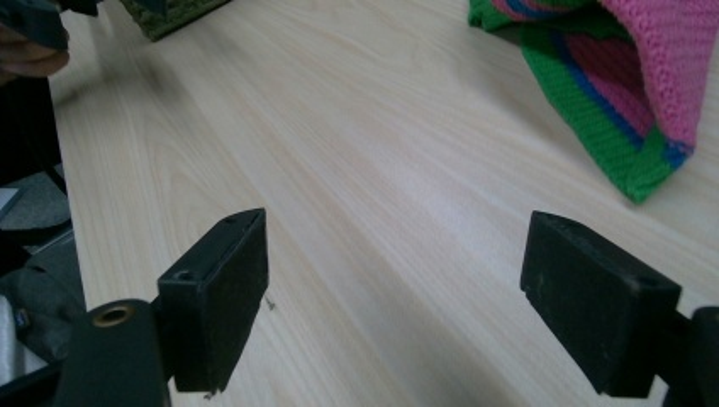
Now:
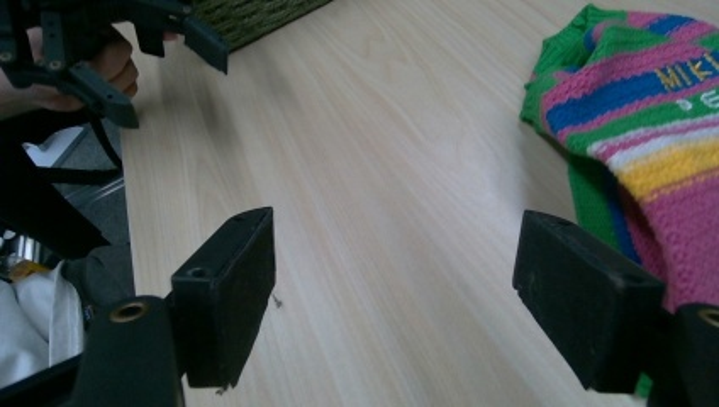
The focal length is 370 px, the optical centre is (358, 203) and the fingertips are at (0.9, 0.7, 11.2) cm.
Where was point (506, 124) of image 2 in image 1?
[456, 32]
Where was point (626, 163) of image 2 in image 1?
out of view
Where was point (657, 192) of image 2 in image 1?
out of view
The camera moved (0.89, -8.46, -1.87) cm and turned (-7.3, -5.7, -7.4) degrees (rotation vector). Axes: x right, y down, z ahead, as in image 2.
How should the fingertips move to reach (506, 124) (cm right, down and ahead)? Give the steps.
Match in image 1: (456, 32)
Lens distortion: small
Without the rotation = (456, 32) rotated by (7.3, 5.7, 7.4) degrees = (532, -18)
Shift in y = -18 - 124 = -142 px
Pixels from centre = -18 - 203 = -221 px
Depth = (focal length · move down - pixels from centre · move ahead) / shift = (370 · (-8.46) - (-221) · (-1.87)) / (-142) = (-3130.2 - 413.27) / (-142) = -3543.47 / (-142) = 25.0 cm
Right of the camera = (x - centre x) · depth / focal length = (506 - 358) · 25.0 / 370 = 10.0 cm
Down from the camera = (y - centre y) · depth / focal length = (124 - 203) · 25.0 / 370 = -5.3 cm
Offset = (right, down, depth) - fingertips = (10.0, -5.3, 25.0) - (0.9, 0.7, 11.2) = (9.1, -6.0, 13.8) cm
If I closed now, would that point be between the fingertips? no
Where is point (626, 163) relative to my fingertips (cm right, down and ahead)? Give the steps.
Match in image 1: out of view, so can't triangulate
Depth by eye ≈ 14.8 cm
Right of the camera = (x - centre x) · depth / focal length = (626 - 358) · 14.8 / 370 = 10.7 cm
Down from the camera = (y - centre y) · depth / focal length = (163 - 203) · 14.8 / 370 = -1.6 cm
Offset = (right, down, depth) - fingertips = (10.7, -1.6, 14.8) - (0.9, 0.7, 11.2) = (9.8, -2.3, 3.6) cm
If I closed now, would that point be between the fingertips? no
